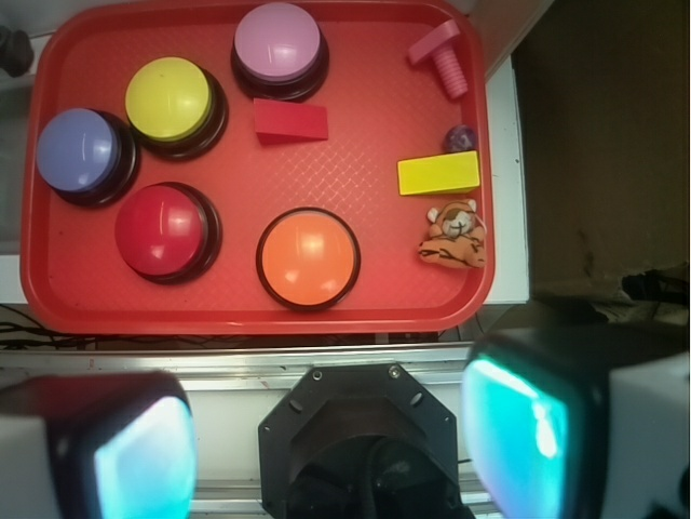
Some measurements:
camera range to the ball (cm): 29
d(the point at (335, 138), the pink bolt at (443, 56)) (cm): 12
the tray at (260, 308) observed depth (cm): 30
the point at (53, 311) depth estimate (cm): 29
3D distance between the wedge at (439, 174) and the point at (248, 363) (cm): 23
